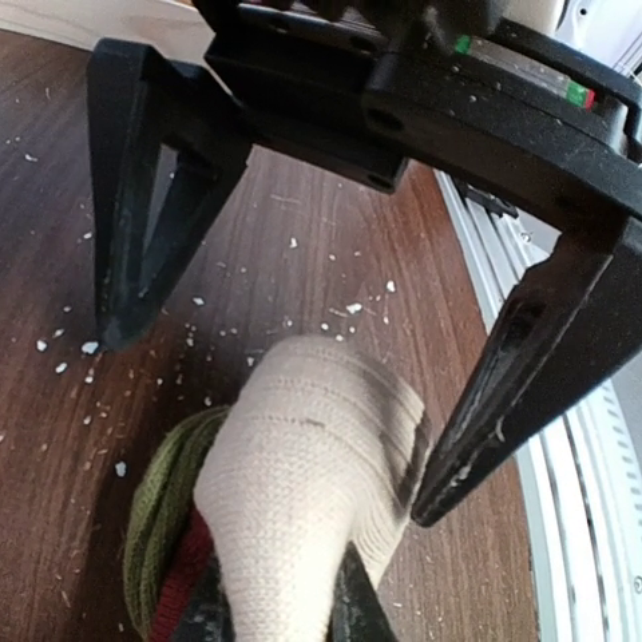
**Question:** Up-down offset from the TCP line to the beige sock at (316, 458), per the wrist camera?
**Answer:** 3.1 cm up

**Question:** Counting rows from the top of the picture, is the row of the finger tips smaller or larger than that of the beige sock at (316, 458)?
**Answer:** larger

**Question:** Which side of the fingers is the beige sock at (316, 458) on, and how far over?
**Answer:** 0.6 cm to the right

